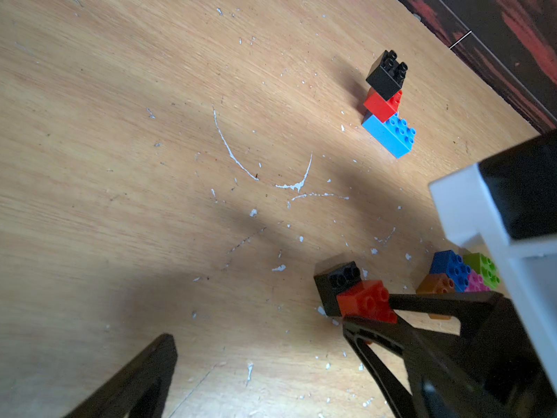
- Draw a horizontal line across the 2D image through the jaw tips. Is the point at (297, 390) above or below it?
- below
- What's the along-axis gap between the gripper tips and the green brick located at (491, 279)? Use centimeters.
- 15.3 cm
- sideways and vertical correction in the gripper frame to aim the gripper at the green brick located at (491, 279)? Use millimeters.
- right by 248 mm, then down by 106 mm
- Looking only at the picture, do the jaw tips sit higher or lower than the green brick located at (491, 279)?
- lower
